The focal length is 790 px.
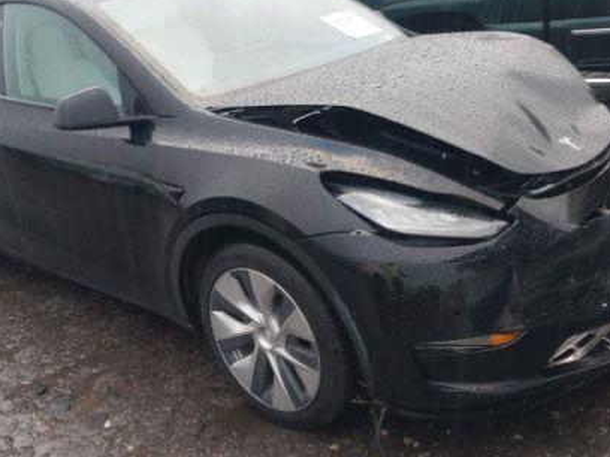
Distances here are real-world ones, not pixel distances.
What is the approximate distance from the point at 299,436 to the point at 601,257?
1.21m

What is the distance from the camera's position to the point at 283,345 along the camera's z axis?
9.11 feet

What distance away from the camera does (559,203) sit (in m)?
2.56

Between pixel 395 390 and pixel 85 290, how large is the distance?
232cm

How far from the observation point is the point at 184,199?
9.46 ft

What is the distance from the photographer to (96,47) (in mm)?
3244

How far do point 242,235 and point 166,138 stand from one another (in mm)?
534

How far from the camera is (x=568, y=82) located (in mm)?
3255

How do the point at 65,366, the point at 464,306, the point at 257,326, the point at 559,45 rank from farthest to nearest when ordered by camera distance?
the point at 559,45, the point at 65,366, the point at 257,326, the point at 464,306

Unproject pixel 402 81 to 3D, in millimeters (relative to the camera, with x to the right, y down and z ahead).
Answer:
(368, -556, 2987)

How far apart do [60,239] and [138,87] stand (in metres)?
0.94

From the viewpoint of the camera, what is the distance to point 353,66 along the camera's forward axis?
10.8 feet

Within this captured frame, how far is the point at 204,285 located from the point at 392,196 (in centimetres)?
85

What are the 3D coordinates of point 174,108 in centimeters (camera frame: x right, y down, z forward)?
(-51, -47, 301)

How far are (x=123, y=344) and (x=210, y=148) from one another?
1.32 m

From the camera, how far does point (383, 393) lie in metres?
2.58

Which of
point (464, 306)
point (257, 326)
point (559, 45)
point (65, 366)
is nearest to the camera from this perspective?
point (464, 306)

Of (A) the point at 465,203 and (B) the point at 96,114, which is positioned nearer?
(A) the point at 465,203

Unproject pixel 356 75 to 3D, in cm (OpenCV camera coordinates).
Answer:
(20, -61, 313)

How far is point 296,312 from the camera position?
2.67m

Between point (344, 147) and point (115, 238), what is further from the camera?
point (115, 238)

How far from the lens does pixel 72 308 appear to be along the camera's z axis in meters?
4.17
